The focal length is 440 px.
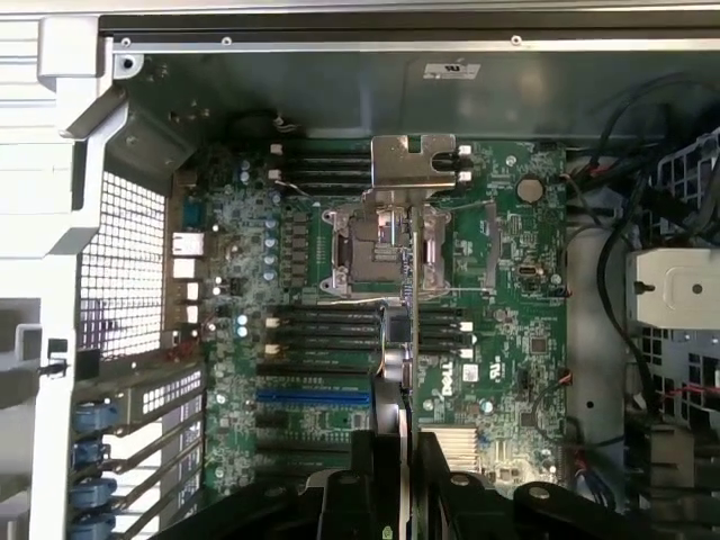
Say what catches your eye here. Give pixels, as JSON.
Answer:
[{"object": "gpu", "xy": [412, 336]}]

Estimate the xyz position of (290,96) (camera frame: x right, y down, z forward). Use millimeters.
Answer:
(-44, -116, 285)

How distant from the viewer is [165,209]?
12.88 inches

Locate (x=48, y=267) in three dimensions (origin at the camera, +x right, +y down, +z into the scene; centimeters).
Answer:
(-15.0, -0.4, 21.2)

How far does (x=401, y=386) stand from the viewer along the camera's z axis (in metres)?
0.134

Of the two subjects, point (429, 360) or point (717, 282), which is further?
point (429, 360)

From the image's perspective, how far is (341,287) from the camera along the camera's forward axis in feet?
1.154

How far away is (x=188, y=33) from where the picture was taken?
8.50 inches

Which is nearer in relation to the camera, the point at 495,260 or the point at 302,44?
the point at 302,44

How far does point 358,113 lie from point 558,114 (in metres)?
0.139

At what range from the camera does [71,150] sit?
9.01 inches

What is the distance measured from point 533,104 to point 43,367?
31.9 centimetres

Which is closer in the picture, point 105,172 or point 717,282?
point 105,172

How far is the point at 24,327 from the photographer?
13.41 inches

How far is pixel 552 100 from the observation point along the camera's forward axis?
11.09 inches

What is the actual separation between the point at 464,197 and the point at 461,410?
0.552 ft

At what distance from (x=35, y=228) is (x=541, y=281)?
0.434 meters

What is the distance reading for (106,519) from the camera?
0.233 meters
